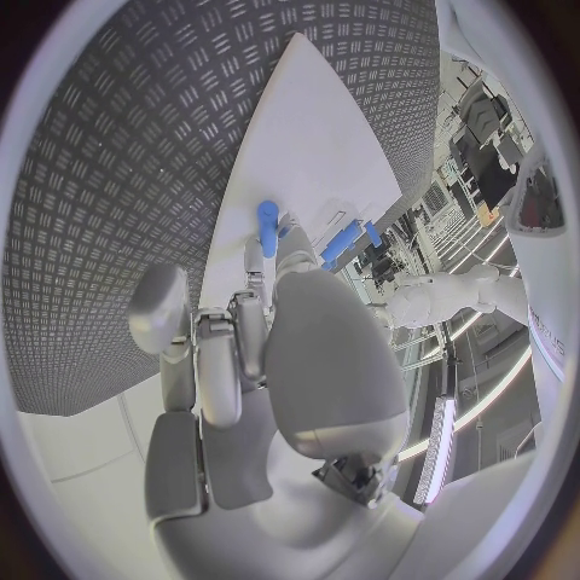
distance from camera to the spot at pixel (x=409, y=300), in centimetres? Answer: 32.9 centimetres
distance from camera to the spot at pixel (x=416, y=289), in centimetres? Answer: 32.9 centimetres
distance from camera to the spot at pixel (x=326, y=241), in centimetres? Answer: 20.6 centimetres
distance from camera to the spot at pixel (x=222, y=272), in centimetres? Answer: 15.0 centimetres
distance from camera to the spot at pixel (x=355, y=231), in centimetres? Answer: 18.6 centimetres
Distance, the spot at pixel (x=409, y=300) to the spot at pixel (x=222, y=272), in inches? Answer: 16.1 inches
